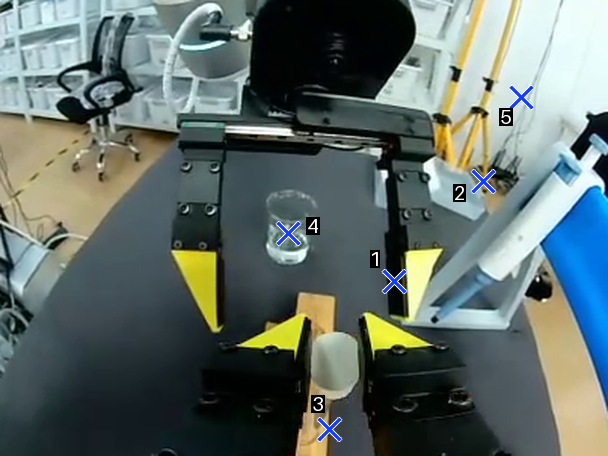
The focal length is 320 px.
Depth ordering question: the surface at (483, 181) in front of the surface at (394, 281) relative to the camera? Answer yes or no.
No.
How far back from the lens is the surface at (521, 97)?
186.0 cm.
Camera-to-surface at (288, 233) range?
39.9 cm.
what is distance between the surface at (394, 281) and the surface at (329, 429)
21.9 cm.
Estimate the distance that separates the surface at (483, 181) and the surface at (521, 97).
75.3 cm.
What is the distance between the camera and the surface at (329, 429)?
27.8 cm.
